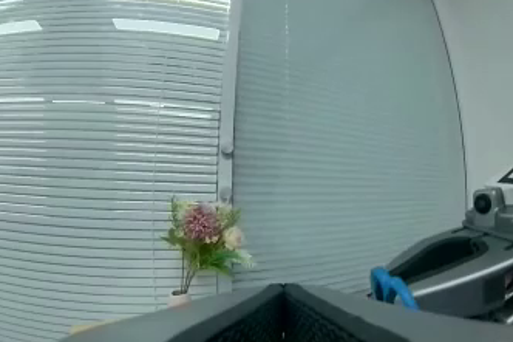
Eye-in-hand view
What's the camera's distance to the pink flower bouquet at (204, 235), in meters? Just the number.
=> 0.389
